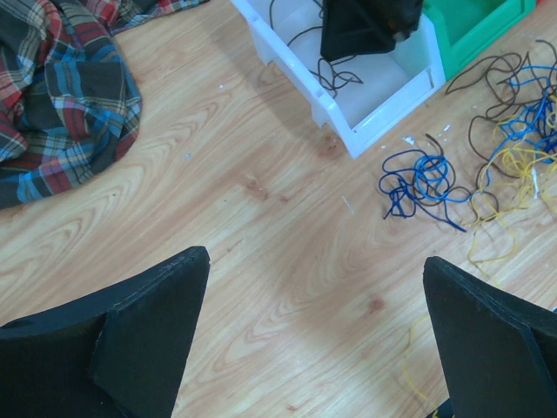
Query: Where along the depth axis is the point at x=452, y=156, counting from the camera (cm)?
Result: 37.5
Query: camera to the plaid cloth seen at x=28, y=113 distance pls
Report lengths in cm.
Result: 40.5
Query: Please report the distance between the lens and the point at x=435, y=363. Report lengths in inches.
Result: 14.0
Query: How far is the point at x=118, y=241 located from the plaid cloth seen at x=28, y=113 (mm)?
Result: 157
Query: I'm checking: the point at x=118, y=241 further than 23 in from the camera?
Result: no
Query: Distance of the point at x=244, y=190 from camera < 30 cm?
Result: no
